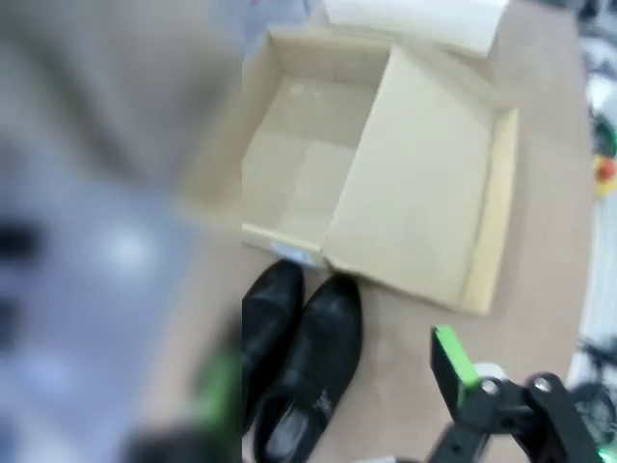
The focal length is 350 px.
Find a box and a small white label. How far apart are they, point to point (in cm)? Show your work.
Box: at (373, 147), depth ≈ 39.6 cm
Small white label: at (283, 248), depth ≈ 40.3 cm
Gap in the image plane ≈ 16.0 cm
Depth gap = 40.3 − 39.6 = 0.7 cm
Straight-line distance = √(gap in the image plane² + depth gap²) = √(16.0² + 0.7²) = 16.0 cm
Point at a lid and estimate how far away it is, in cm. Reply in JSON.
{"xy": [403, 231], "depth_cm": 40.3}
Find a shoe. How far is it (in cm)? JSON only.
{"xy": [299, 405], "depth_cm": 35.3}
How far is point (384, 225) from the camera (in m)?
0.39
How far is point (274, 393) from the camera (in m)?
0.36
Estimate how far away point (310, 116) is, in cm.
55.2
